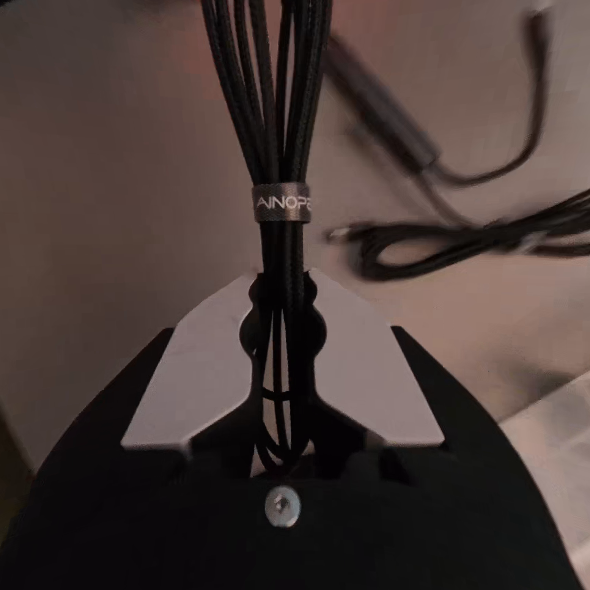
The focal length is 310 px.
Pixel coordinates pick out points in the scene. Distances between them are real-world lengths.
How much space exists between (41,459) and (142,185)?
7.84 inches

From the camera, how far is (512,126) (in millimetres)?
231

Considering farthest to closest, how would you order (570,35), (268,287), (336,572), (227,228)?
(570,35)
(227,228)
(268,287)
(336,572)

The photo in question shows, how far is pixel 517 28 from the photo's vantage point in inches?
9.33

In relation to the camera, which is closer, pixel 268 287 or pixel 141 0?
pixel 268 287

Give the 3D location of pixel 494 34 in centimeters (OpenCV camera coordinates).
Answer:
(15.1, -19.9, 23.6)

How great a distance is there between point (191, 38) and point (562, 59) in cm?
28.2

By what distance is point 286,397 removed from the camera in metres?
0.12

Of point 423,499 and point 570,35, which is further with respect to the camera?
point 570,35

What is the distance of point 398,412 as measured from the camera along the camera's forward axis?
7.1 centimetres

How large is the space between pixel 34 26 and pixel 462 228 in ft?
1.13

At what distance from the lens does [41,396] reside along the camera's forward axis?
0.669 feet

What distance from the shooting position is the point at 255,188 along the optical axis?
0.11m

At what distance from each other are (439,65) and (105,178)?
0.859 ft

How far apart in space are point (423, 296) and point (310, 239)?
0.09 m

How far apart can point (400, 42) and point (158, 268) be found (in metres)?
0.25

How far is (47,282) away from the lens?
21.0cm

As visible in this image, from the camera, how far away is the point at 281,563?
4.4 centimetres

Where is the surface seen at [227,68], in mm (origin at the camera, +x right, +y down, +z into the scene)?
(-22, -72, 96)

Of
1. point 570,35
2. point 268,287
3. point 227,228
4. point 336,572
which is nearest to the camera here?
point 336,572

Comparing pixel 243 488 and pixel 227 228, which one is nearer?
pixel 243 488

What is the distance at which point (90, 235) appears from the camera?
21.3 centimetres

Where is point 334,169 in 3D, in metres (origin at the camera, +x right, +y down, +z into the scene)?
(0.028, -0.092, 0.224)
